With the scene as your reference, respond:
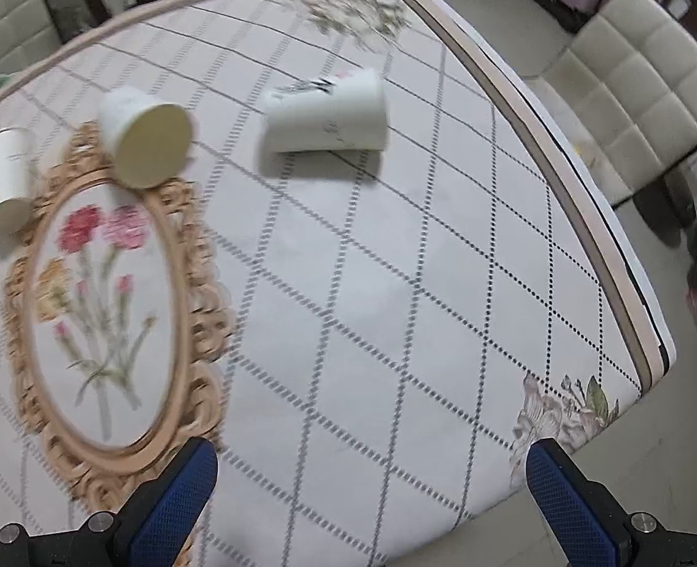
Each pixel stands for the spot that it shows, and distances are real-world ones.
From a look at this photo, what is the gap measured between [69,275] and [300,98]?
0.229 meters

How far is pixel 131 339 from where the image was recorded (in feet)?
0.787

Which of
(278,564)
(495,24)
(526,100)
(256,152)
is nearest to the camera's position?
(278,564)

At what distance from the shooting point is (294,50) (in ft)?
1.149

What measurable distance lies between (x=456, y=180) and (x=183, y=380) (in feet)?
0.868

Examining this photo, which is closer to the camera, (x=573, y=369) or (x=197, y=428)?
(x=197, y=428)

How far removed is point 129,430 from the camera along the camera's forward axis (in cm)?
21.8

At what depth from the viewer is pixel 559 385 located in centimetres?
25.5

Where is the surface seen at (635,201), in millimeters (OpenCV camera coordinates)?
(1220, -402, 1265)

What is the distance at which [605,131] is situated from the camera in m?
0.715

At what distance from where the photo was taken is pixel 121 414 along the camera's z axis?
221 millimetres

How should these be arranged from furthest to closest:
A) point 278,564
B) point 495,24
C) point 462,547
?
point 495,24 > point 462,547 > point 278,564

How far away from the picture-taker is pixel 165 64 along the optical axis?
1.103ft

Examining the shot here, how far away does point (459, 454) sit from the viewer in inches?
9.14

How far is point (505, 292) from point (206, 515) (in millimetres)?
273

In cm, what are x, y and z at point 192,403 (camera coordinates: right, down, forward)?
(-10.6, 7.7, 23.0)

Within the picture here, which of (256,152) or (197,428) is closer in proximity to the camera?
(197,428)

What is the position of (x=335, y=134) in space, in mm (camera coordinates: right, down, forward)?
(-10, -111, 267)

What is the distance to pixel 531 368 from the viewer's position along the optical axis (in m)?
0.258

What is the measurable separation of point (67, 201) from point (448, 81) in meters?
0.394

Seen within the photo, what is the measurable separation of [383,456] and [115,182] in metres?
0.313

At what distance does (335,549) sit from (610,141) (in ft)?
3.214

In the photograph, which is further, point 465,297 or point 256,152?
point 256,152
